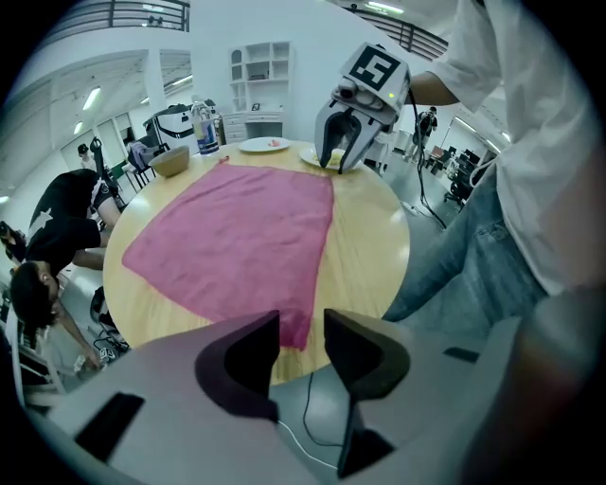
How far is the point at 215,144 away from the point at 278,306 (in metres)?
0.45

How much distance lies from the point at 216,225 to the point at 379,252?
0.689 feet

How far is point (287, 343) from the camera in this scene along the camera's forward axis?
100 mm

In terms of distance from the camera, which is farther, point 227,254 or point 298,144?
point 298,144

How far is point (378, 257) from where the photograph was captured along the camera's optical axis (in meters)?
0.16

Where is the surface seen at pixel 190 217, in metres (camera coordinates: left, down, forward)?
(0.165, -0.036, 0.180)

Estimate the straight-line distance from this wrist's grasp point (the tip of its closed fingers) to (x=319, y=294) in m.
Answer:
0.02

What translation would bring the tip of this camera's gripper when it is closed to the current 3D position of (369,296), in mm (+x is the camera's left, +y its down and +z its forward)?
(-59, 1, 17)

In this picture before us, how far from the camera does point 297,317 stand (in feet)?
0.37

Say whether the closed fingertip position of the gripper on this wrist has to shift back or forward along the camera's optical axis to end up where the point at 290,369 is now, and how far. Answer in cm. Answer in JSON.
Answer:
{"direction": "back", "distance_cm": 2.2}

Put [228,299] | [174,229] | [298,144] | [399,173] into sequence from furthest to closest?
1. [399,173]
2. [298,144]
3. [174,229]
4. [228,299]

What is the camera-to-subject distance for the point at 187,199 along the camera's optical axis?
207mm

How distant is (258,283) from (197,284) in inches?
2.54

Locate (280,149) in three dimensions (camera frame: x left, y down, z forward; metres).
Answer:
(0.058, -0.263, 0.362)

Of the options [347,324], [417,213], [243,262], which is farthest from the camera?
[417,213]

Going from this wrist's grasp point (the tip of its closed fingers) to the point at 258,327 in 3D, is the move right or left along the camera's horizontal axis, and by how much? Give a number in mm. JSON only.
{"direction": "left", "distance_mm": 31}

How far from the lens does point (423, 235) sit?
1.34 m

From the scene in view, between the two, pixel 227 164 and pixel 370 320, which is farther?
pixel 227 164

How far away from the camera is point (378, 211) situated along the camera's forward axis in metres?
0.21

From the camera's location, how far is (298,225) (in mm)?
179

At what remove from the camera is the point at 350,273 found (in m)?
0.14

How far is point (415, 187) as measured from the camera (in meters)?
2.08

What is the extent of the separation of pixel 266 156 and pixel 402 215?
32.8cm

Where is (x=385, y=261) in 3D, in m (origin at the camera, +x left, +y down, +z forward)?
(-0.100, 0.024, 0.153)

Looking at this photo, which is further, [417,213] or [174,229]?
[417,213]

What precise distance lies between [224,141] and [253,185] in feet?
8.89

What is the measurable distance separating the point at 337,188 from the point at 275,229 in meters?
0.14
